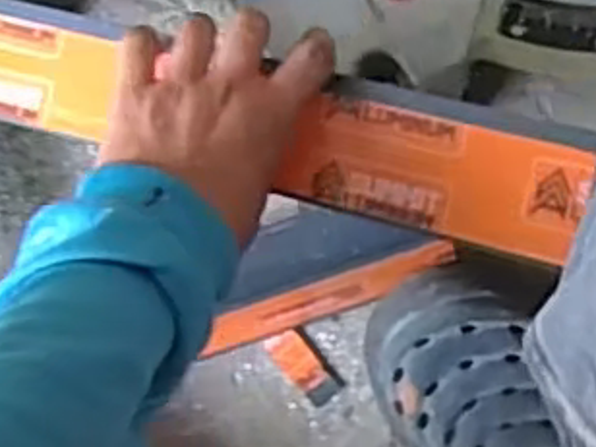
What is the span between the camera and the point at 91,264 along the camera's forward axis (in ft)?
1.330

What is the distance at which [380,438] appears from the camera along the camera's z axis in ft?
2.183

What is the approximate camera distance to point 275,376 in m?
0.670

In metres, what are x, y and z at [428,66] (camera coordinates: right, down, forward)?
(0.066, -0.080, 0.581)

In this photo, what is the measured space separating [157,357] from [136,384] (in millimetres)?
17

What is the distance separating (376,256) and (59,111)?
7.76 inches

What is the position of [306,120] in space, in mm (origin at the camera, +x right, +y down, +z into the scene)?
(4, -46, 510)

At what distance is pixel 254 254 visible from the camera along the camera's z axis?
66.1 cm

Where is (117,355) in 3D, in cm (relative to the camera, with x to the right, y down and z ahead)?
(-6.2, 4.5, 39.0)

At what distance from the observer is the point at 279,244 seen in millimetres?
661

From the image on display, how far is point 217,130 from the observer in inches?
18.40

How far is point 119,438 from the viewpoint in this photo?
384 mm

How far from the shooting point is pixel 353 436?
66.8 centimetres

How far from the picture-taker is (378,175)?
1.656ft

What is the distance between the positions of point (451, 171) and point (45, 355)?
203mm
